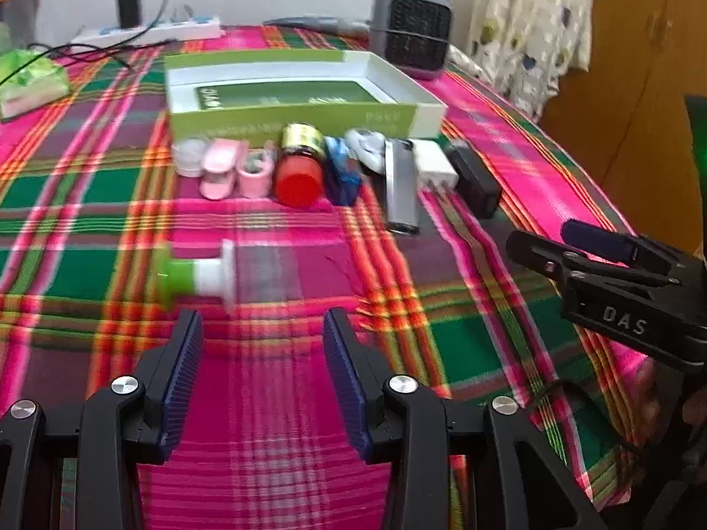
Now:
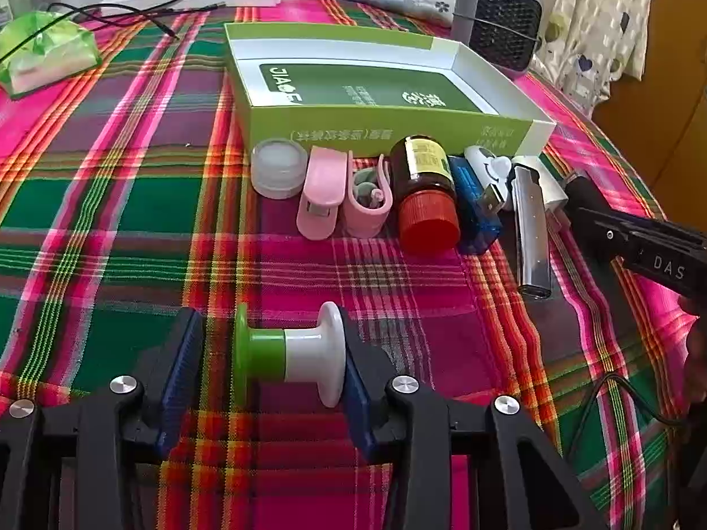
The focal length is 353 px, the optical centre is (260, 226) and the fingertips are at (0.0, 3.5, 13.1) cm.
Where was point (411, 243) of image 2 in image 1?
[285, 195]
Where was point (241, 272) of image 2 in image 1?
[161, 222]
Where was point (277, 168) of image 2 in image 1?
[190, 155]
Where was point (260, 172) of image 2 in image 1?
[178, 159]
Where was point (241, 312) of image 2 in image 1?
[159, 245]
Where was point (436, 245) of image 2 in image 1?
[302, 194]
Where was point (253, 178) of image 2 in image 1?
[175, 164]
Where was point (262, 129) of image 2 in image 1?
[180, 130]
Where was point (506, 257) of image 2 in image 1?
[379, 207]
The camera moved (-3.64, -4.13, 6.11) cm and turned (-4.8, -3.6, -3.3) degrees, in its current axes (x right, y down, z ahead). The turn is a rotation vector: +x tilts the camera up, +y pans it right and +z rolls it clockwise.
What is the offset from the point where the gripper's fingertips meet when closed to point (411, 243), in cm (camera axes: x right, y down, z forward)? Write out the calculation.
Same point in image 1: (285, 195)
Lens distortion: too large to triangulate
Depth by eye ≈ 14.3 cm
Right of the camera ≈ 6.6 cm
Down from the camera ≈ 0.7 cm
Offset = (right, down, depth) - fingertips = (6.6, 0.7, 14.3) - (0.0, 3.5, 13.1) = (6.6, -2.8, 1.2) cm
Between the fingers? no
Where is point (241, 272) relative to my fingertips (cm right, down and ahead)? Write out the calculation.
Same point in image 1: (161, 222)
Lens distortion: small
Without the rotation = (161, 222) rotated by (4.8, 3.6, 3.3) degrees = (185, 188)
Shift in y = 188 - 272 = -84 px
Pixels from centre = 188 - 226 = -38 px
Depth = (focal length · move down - pixels from centre · move ahead) / shift = (353 · (-4.13) - (-38) · 6.11) / (-84) = (-1457.89 - (-232.18)) / (-84) = -1225.71 / (-84) = 14.6 cm
Right of the camera = (x - centre x) · depth / focal length = (241 - 260) · 14.6 / 353 = -0.8 cm
Down from the camera = (y - centre y) · depth / focal length = (272 - 226) · 14.6 / 353 = 1.9 cm
Offset = (right, down, depth) - fingertips = (-0.8, 1.9, 14.6) - (0.0, 3.5, 13.1) = (-0.8, -1.6, 1.5) cm
Between the fingers? no
